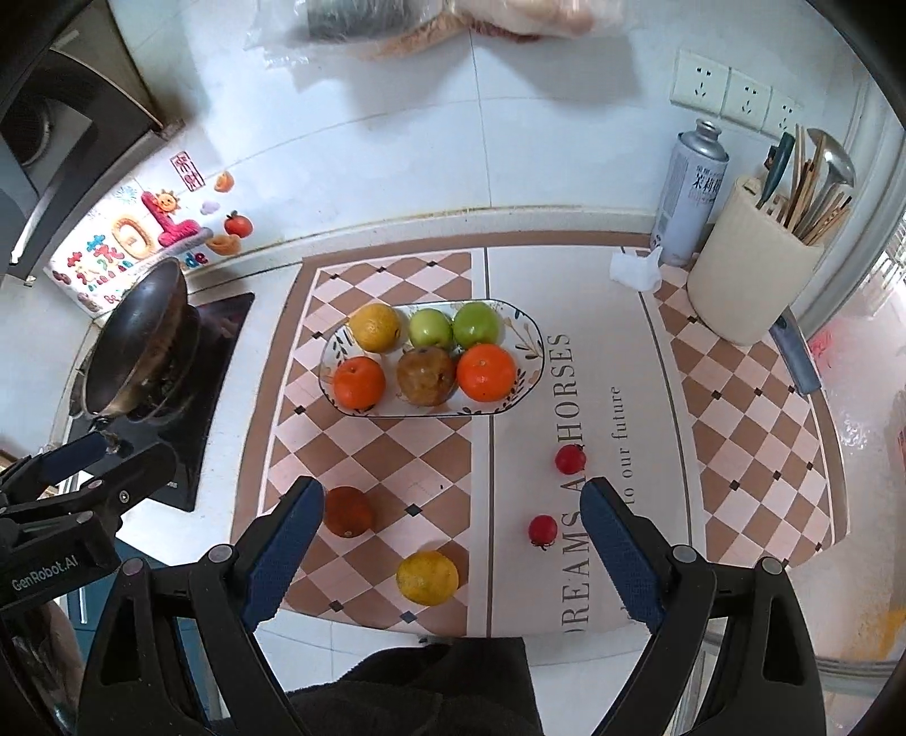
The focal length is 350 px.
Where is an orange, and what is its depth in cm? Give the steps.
Position in the image: (486, 371)
Edges: (457, 372), (516, 372)
Span in pixels = 516 - 457 = 59 px
Actual span ~ 6.2 cm
Distance = focal length * actual span / span in pixels = 350 * 6.2 / 59 = 36.8 cm
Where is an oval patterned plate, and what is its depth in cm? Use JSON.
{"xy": [520, 336], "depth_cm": 41.9}
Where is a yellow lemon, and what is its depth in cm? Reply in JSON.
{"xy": [426, 576], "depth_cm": 27.7}
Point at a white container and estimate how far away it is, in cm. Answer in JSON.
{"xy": [740, 282], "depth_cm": 31.1}
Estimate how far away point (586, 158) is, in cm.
39.9
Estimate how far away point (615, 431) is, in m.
0.364
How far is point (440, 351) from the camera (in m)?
0.366
